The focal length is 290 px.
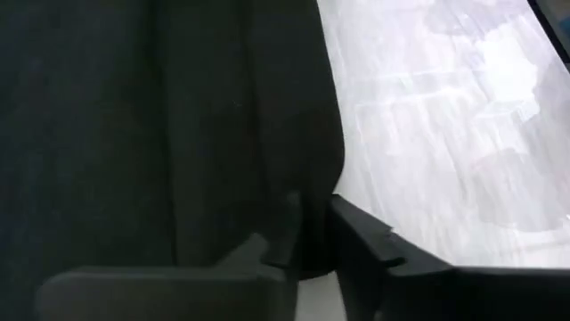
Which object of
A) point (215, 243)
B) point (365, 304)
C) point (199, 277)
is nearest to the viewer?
point (199, 277)

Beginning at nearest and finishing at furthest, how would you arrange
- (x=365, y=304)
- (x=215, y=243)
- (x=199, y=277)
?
(x=199, y=277) → (x=365, y=304) → (x=215, y=243)

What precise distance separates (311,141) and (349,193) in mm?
28

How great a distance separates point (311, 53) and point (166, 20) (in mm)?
80

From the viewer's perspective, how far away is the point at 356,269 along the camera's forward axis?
0.07 meters

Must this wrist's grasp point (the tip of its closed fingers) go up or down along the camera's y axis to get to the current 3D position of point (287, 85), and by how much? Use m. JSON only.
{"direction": "up", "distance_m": 0.056}

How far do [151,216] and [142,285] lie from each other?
102 millimetres

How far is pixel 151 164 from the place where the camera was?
134 mm

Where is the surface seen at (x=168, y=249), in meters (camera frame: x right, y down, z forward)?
(-0.051, 0.037, 0.123)

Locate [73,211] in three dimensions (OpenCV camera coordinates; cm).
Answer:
(-9.5, 2.2, 12.7)

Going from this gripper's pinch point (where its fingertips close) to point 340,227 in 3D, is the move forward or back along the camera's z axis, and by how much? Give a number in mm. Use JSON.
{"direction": "back", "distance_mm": 23}

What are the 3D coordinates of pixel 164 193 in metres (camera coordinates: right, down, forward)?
(-0.056, 0.014, 0.130)

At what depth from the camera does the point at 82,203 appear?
5.05 inches

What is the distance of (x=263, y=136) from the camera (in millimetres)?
131

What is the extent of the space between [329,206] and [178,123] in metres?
0.08

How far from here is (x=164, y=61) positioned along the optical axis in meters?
0.15

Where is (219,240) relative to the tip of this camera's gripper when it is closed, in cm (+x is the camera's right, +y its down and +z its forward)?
(-3.9, 1.4, 1.3)

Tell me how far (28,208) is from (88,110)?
2.01 inches

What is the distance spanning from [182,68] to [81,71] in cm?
5.2

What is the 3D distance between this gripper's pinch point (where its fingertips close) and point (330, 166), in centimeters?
2.5

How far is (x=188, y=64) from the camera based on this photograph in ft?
0.48

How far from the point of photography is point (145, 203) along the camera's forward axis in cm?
12.9

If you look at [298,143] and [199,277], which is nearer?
[199,277]

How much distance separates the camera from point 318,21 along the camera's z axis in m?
0.14

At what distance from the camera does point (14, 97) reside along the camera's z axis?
0.14 m

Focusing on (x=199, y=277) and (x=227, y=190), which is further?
(x=227, y=190)
